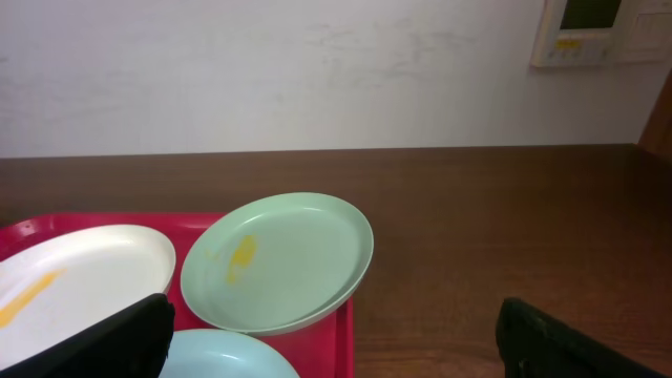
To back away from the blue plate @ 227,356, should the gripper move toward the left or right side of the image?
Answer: right
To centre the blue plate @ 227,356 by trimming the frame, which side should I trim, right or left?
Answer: right
